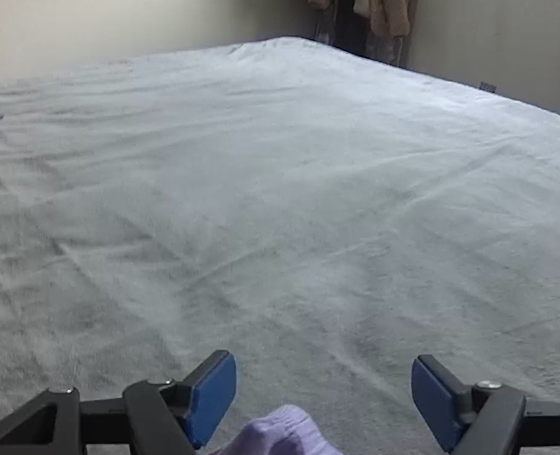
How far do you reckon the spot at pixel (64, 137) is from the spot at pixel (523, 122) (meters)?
They're about 0.821 m apart.

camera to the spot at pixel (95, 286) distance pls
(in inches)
Maybe 11.0 in.

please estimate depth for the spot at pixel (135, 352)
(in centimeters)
23.0 cm, roughly.

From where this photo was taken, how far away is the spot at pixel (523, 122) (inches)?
Its depth is about 31.7 in.

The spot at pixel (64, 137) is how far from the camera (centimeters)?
Estimated at 54.7 cm.

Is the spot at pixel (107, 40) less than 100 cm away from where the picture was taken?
no

